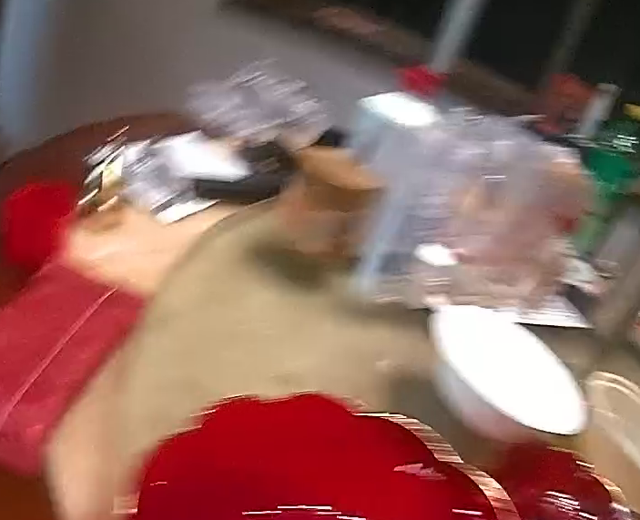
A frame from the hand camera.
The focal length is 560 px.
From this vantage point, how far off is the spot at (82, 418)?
0.283m
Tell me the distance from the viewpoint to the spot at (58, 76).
1.610m
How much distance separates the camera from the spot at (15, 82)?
1.604m
